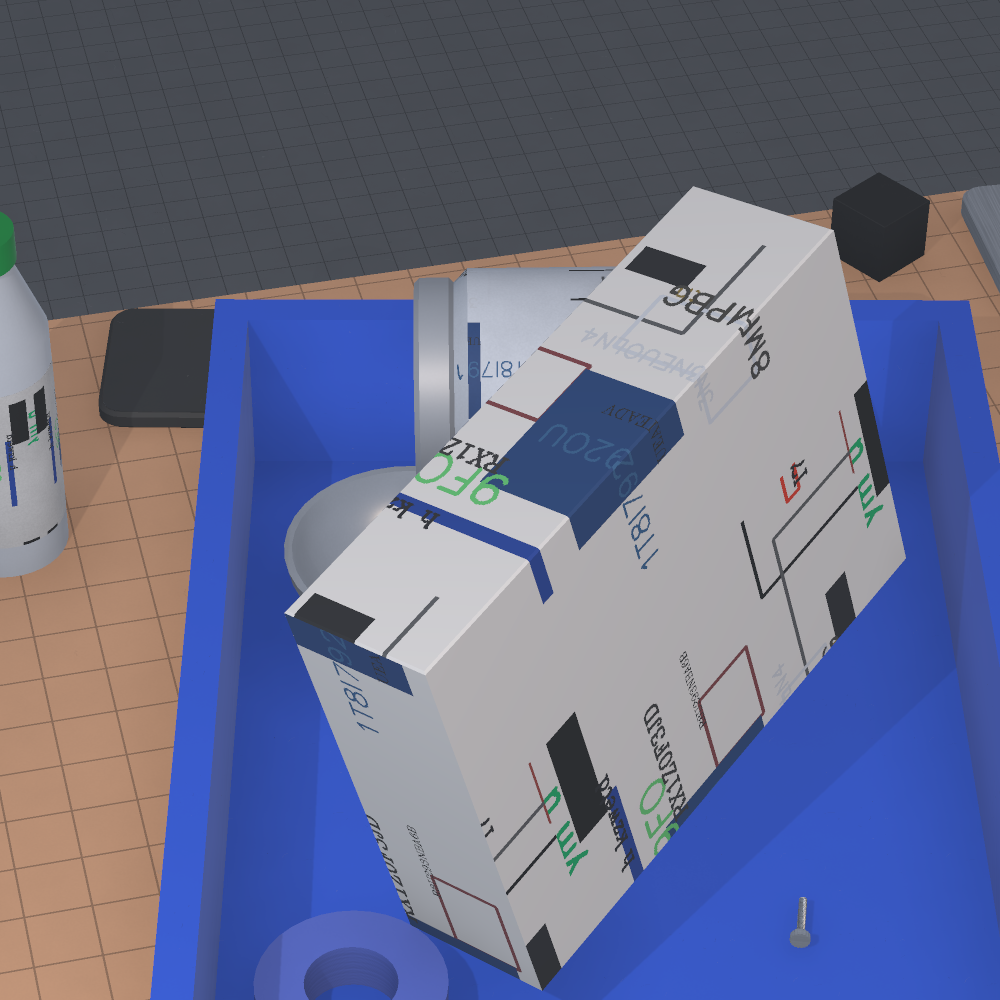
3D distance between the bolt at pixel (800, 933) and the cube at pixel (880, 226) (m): 0.40
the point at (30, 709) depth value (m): 1.28
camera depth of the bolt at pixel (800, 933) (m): 1.19
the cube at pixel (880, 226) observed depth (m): 1.48
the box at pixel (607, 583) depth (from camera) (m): 1.09
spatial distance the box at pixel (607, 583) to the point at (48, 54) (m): 2.10
